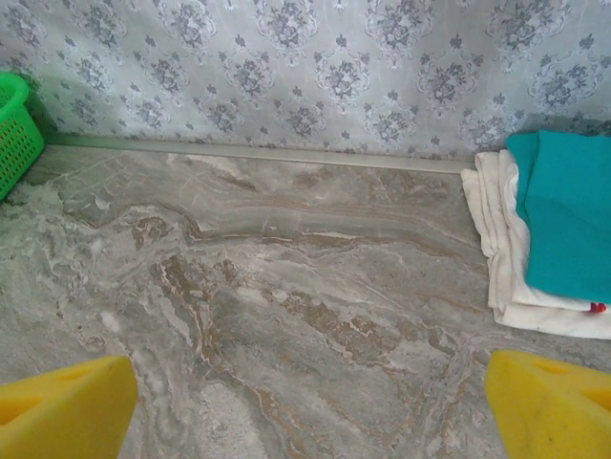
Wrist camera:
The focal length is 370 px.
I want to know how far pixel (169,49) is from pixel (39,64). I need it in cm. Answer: about 21.2 centimeters
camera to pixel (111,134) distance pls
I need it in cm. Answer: about 59.6 centimeters
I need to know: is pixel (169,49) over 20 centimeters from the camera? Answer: yes
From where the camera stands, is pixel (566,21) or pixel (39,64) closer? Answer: pixel (566,21)
